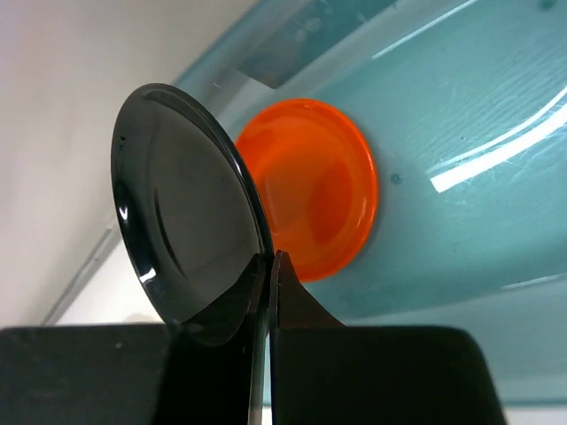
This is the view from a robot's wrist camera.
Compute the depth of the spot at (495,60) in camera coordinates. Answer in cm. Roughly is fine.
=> 22
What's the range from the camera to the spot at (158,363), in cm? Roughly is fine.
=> 3
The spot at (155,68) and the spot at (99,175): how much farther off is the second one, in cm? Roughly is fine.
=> 8
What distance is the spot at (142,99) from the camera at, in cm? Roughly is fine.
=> 18
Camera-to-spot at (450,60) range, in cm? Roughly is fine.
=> 23
